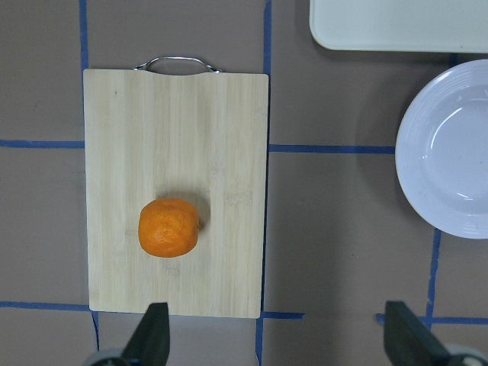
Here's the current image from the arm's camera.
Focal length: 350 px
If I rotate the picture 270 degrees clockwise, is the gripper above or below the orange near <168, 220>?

above

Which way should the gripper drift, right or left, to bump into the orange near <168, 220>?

left

